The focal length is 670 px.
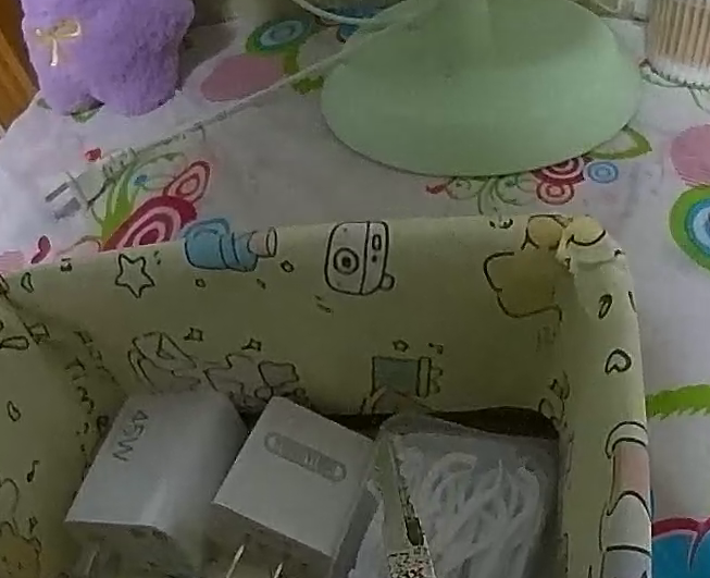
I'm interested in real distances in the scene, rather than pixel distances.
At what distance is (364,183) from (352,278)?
16.3 centimetres

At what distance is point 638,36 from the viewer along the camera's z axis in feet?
1.22

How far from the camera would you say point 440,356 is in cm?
19.1

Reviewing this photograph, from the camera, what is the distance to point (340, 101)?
1.177 ft

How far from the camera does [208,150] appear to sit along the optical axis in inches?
14.83

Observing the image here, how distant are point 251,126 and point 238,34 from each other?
125mm

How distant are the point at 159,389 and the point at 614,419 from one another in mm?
156

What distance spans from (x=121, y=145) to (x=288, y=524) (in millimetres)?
307

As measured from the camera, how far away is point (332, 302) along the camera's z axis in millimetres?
181

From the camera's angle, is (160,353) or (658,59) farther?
(658,59)

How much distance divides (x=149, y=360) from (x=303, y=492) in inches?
2.62

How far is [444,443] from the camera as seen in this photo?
198mm

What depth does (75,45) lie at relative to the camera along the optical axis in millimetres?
386

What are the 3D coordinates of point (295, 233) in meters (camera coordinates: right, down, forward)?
(-0.015, -0.015, 0.173)

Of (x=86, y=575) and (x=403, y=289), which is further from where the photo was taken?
(x=86, y=575)

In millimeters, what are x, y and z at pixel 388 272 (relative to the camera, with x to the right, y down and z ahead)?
(8, -4, 170)

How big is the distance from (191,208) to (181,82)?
0.453 ft

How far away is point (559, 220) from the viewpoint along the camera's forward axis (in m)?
0.16

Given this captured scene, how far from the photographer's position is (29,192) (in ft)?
1.33

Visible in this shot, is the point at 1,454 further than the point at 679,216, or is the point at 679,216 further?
the point at 679,216

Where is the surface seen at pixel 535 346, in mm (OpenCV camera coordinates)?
(50, 15, 182)

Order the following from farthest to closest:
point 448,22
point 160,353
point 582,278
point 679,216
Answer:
1. point 448,22
2. point 679,216
3. point 160,353
4. point 582,278

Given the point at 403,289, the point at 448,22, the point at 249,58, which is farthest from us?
the point at 249,58
